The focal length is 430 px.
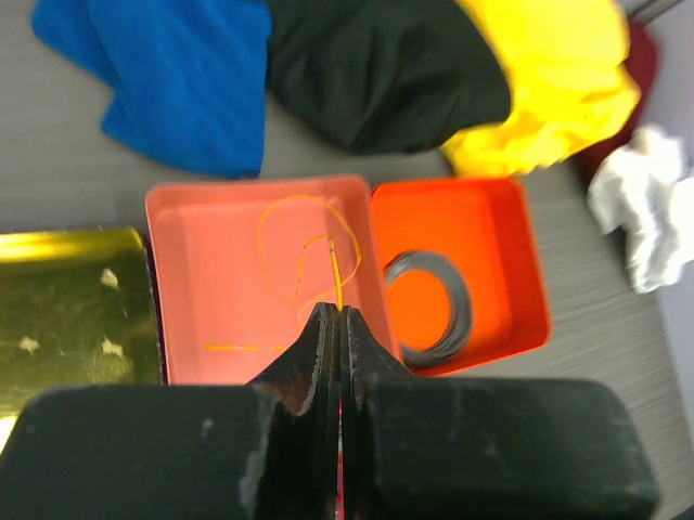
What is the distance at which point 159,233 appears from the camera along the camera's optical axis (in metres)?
0.363

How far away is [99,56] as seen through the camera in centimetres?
34.8

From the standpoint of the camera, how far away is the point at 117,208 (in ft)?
1.171

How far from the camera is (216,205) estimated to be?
38.3 centimetres

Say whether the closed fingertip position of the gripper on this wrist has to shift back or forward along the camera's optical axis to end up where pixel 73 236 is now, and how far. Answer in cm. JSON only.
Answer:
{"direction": "forward", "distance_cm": 15.6}

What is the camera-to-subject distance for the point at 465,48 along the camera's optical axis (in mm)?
439

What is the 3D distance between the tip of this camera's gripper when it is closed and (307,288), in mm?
261

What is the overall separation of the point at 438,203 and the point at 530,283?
0.131 metres

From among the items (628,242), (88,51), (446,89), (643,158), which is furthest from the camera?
(628,242)

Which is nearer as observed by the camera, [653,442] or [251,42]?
[251,42]

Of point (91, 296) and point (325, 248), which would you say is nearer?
point (91, 296)

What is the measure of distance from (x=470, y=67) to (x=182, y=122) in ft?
0.959

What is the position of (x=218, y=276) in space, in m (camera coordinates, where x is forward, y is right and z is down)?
(0.378, -0.115, 0.013)

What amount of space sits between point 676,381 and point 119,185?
73.0 cm

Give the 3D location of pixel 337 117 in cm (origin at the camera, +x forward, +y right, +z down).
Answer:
(38.1, -0.9, -13.0)

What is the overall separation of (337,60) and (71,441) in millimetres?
393

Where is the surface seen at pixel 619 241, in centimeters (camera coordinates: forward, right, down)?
(58.1, 37.5, -2.9)

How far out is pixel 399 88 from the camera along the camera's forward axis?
0.411 m

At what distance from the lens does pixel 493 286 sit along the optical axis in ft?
1.604

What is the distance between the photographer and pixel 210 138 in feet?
1.204

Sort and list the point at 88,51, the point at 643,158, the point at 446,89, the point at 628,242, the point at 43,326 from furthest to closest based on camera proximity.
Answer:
1. the point at 628,242
2. the point at 643,158
3. the point at 446,89
4. the point at 88,51
5. the point at 43,326

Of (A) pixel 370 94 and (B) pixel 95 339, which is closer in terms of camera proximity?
(B) pixel 95 339

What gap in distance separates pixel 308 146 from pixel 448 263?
0.192m

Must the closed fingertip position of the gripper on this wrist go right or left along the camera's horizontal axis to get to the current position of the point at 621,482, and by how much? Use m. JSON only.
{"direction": "right", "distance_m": 0.023}

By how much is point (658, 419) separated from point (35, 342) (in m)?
0.717

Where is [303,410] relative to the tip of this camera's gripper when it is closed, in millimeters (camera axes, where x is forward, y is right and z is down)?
(-107, -1, -3)

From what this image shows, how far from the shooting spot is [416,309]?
17.62 inches
